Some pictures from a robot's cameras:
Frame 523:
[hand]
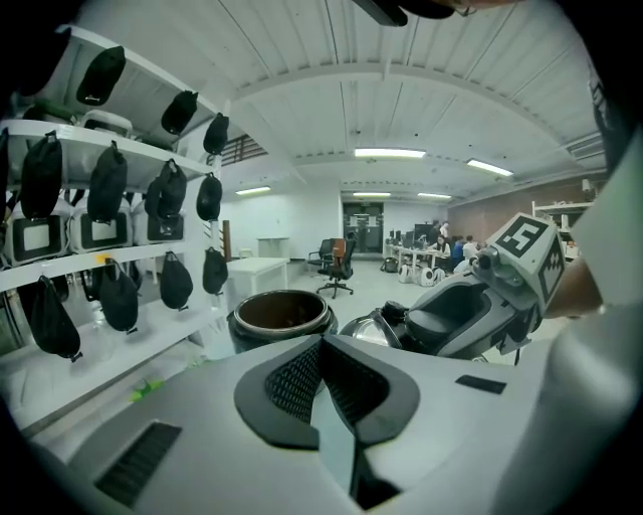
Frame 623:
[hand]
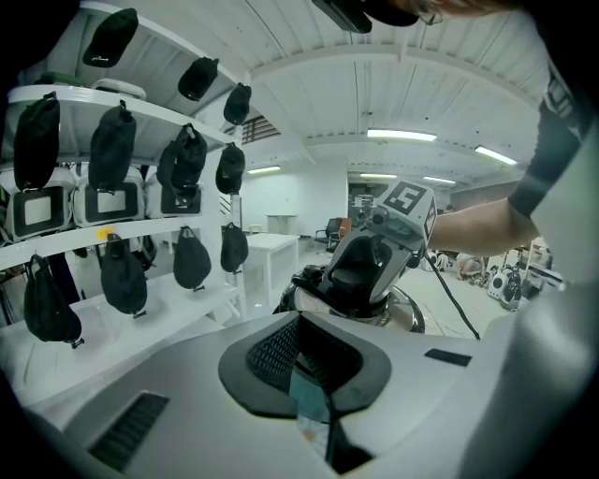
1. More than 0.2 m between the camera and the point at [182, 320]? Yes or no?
Yes.
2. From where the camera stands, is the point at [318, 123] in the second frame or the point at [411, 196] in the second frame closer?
Checking the point at [318, 123] in the second frame against the point at [411, 196] in the second frame, the one with less depth is the point at [411, 196] in the second frame.
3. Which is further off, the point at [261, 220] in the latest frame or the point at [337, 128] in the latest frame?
Between the point at [261, 220] in the latest frame and the point at [337, 128] in the latest frame, the greater distance from the camera belongs to the point at [261, 220] in the latest frame.
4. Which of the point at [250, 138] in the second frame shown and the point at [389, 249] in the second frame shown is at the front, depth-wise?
Between the point at [250, 138] in the second frame shown and the point at [389, 249] in the second frame shown, the one closer to the camera is the point at [389, 249] in the second frame shown.
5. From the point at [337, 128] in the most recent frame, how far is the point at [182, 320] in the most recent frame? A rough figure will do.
The distance of the point at [337, 128] in the most recent frame from the point at [182, 320] in the most recent frame is about 3.6 m.
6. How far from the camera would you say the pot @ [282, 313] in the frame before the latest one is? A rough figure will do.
The range from the camera to the pot @ [282, 313] in the frame before the latest one is 0.4 m.
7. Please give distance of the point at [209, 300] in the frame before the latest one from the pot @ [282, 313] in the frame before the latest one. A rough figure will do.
A straight line from the point at [209, 300] in the frame before the latest one to the pot @ [282, 313] in the frame before the latest one would be 0.8 m long.
